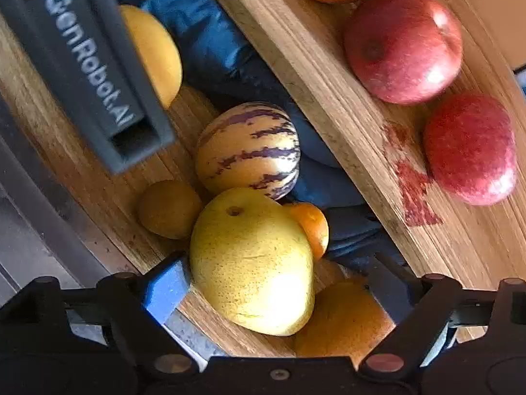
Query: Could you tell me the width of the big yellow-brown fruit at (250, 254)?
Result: about 52 mm
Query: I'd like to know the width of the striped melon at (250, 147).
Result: about 49 mm
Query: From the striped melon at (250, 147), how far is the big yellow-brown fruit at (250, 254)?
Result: about 47 mm
